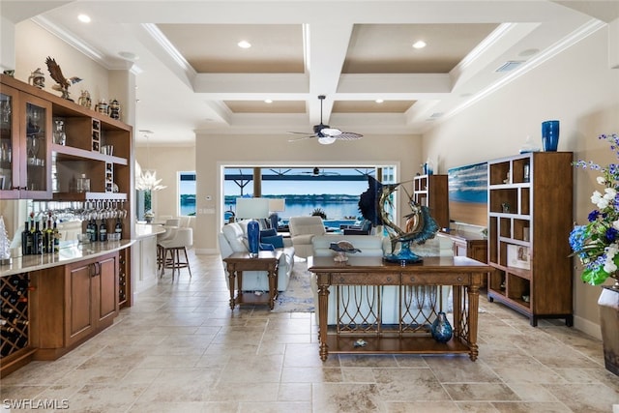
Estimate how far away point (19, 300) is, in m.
2.87
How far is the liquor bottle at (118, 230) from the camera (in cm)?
436.9
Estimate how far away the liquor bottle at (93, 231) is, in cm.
411.3
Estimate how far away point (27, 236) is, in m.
3.05
